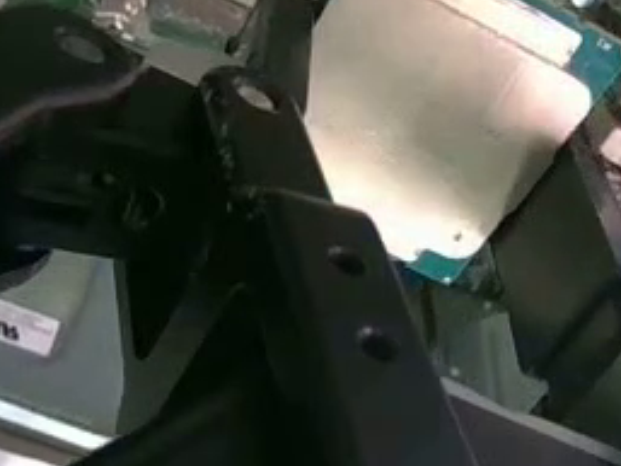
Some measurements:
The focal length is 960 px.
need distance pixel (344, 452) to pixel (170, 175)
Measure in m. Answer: 0.047 m
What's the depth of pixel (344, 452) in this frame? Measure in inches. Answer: 2.7 in
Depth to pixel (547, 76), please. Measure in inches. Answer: 5.4 in
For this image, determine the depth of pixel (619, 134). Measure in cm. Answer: 35.0 cm
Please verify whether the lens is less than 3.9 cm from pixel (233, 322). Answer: no
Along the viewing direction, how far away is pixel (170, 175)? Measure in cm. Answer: 10.6 cm
